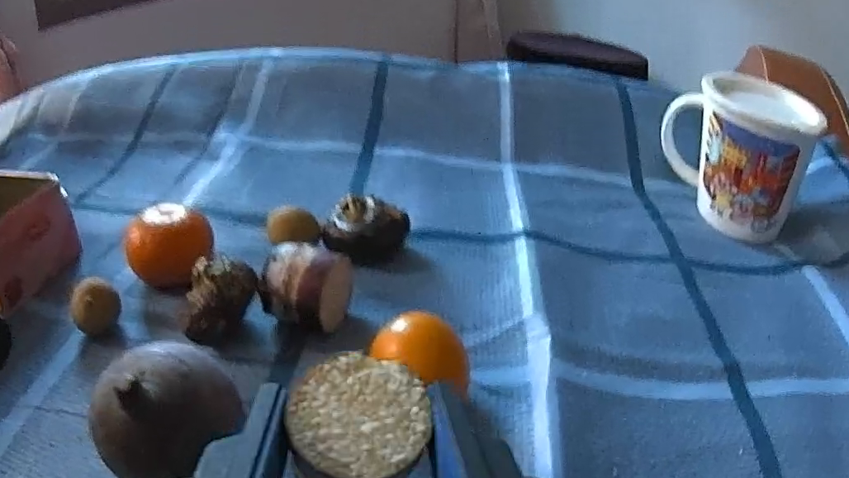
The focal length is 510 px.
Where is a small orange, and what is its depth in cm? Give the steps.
Position in the image: (419, 348)
Opposite edges: (384, 325), (469, 368)
Apparent size = √((469 - 384)² + (368 - 325)²) = 95 px
True size ≈ 3.4 cm
Distance = focal length × true size / apparent size = 510 × 3.4 / 95 = 18.3 cm
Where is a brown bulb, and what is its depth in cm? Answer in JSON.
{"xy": [165, 423], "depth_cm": 13.1}
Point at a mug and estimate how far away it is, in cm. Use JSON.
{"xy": [744, 154], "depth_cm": 24.4}
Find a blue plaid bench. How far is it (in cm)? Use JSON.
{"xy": [616, 332], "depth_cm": 21.1}
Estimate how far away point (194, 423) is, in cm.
13.5
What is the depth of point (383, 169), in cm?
35.0
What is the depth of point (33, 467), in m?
0.155
